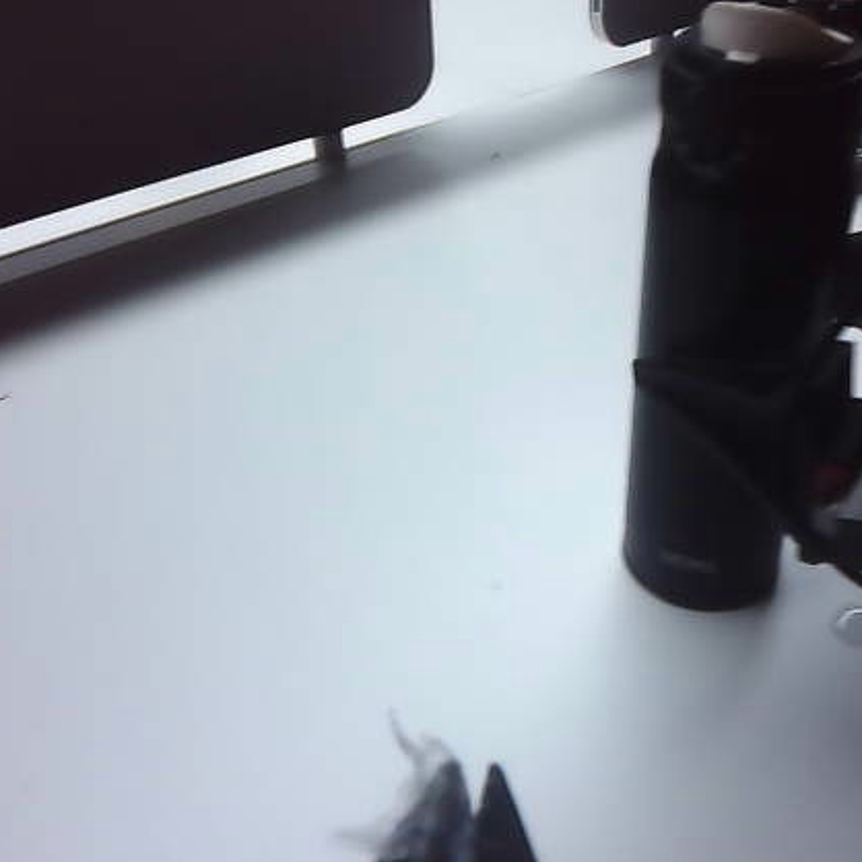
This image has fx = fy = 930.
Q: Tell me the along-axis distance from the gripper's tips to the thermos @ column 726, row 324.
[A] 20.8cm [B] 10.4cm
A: A
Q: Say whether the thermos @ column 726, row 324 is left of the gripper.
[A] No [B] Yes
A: A
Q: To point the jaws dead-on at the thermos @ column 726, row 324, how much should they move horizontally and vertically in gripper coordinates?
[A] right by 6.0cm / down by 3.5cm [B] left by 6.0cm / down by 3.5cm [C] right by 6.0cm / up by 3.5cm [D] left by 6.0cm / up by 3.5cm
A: A
